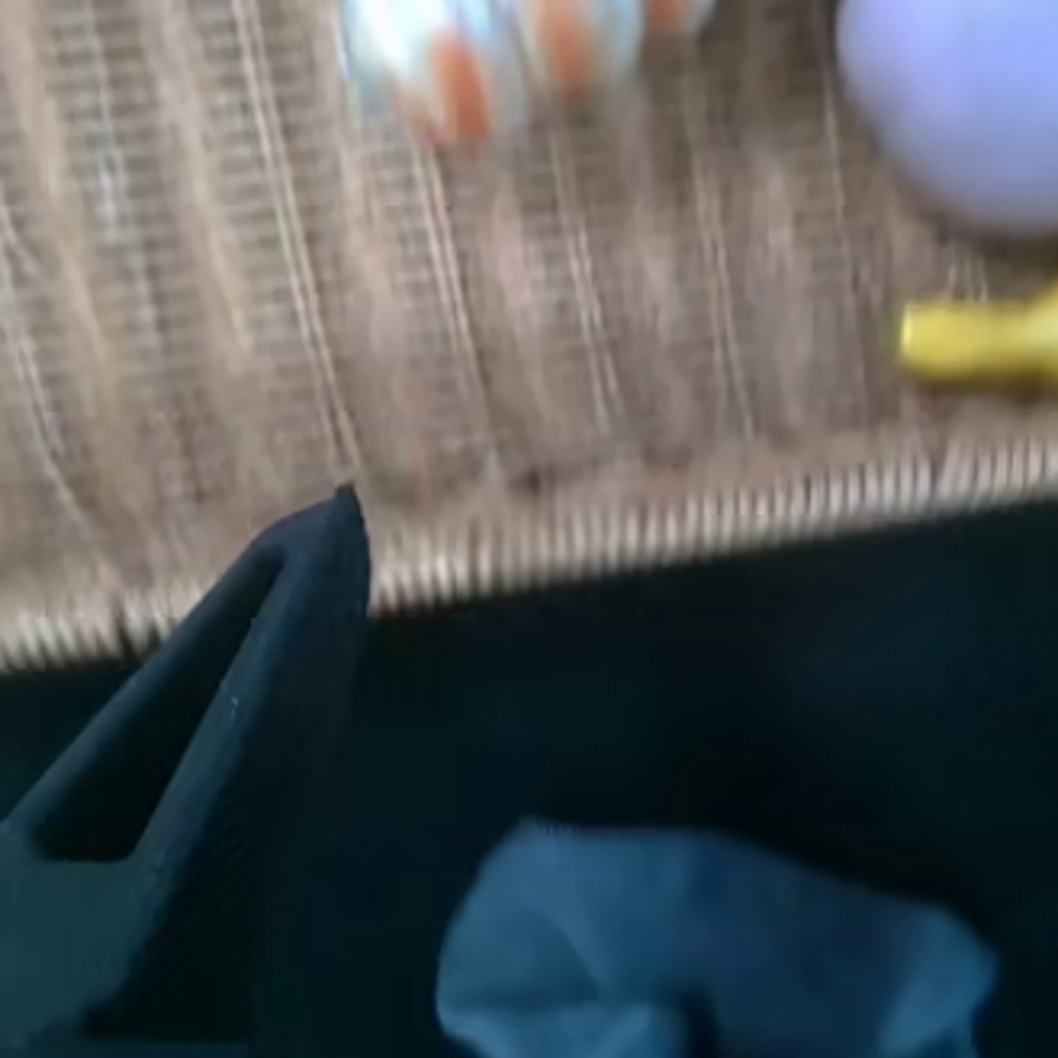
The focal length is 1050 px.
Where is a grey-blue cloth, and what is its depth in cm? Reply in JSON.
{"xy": [696, 995], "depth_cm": 20.2}
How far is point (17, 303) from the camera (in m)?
0.21
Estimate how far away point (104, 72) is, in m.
0.21
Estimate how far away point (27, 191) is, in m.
0.21
